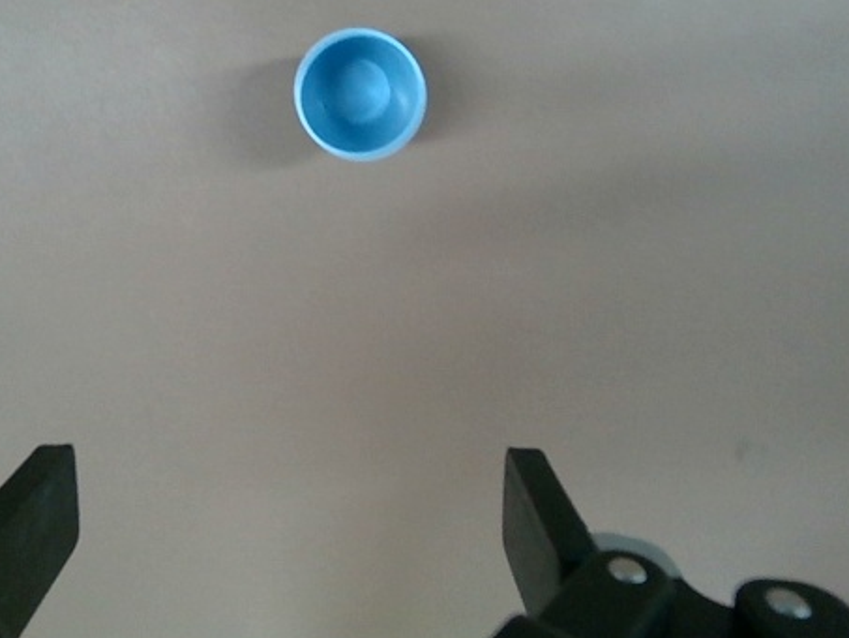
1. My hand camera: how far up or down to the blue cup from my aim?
up: 126 mm
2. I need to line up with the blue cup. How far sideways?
right: 28 mm
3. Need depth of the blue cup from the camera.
about 537 mm
